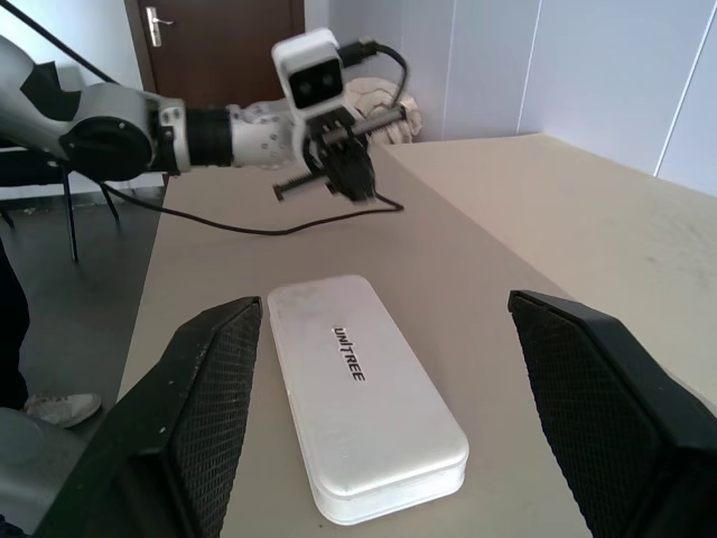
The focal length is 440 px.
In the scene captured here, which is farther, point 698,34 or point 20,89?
point 698,34

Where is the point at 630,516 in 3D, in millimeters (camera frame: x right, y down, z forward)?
(39, 36, 63)

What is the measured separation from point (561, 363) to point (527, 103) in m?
1.096

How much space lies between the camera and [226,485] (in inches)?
2.94

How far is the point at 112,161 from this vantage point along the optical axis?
362mm

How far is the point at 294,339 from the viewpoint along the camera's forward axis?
33.9cm

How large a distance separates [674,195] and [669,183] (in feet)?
0.172

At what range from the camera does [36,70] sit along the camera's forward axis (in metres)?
0.332

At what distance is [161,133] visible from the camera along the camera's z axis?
0.380m

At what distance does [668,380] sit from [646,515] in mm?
19

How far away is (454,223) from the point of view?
1.883 ft

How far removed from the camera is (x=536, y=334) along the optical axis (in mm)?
92

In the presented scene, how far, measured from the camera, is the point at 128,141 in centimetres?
35.5

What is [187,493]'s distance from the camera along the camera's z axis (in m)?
0.061

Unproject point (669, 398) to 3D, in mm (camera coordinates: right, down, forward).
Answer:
(44, 19, 62)

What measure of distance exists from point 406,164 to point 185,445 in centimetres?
76.3

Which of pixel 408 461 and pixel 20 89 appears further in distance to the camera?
pixel 20 89

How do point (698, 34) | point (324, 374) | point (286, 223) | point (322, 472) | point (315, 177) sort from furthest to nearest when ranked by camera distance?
1. point (698, 34)
2. point (286, 223)
3. point (315, 177)
4. point (324, 374)
5. point (322, 472)

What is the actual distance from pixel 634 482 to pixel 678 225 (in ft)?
2.189

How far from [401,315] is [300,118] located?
0.191 metres

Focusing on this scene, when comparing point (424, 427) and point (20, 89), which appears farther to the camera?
point (20, 89)

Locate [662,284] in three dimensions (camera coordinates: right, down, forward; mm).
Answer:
(334, 20, 477)

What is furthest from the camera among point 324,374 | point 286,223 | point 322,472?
point 286,223
